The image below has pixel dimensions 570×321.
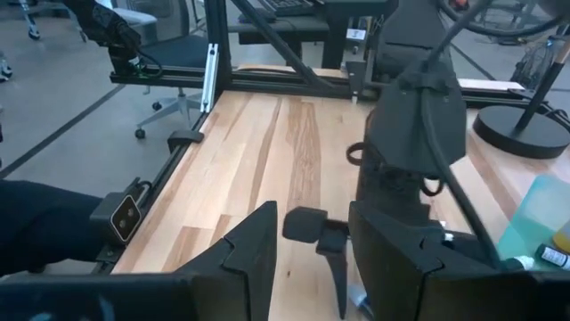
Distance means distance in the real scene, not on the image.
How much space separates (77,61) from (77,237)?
10.899ft

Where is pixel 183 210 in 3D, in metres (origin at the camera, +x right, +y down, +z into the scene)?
(-0.141, 0.067, 0.397)

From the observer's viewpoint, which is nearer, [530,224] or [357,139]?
[530,224]

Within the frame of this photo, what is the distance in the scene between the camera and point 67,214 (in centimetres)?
66.4

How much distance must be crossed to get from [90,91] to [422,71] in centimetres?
304.9

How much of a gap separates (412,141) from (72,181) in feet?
6.43

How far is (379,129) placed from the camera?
19.5cm

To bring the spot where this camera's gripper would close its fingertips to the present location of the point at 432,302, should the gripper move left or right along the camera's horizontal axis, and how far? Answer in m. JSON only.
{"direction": "right", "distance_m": 0.018}

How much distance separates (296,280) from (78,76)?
336.7 centimetres

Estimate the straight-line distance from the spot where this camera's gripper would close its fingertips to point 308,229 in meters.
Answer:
0.17

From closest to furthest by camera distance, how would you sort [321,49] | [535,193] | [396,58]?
1. [396,58]
2. [535,193]
3. [321,49]

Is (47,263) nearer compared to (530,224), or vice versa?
(530,224)

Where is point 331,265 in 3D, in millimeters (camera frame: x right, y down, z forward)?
(45, 99, 278)

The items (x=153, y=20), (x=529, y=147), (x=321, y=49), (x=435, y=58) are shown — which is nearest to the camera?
(x=435, y=58)

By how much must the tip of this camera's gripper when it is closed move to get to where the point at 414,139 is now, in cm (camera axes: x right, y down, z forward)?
(7.5, -3.4, 8.0)

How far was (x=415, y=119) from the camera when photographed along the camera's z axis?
190 mm

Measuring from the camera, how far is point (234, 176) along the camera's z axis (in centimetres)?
45.4

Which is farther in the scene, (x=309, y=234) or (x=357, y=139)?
(x=357, y=139)

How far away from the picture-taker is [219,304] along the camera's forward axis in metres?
0.04

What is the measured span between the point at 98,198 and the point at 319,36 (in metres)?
0.83

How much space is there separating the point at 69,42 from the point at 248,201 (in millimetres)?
4445

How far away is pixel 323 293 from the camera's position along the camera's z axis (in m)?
0.31

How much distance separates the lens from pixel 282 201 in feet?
1.37

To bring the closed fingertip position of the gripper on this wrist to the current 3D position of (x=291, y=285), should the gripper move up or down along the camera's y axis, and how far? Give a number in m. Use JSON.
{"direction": "down", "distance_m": 0.117}

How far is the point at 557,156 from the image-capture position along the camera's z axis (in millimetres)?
516

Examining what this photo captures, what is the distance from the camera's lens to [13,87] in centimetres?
257.5

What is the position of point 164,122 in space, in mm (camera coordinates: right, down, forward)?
(-909, -299, 2165)
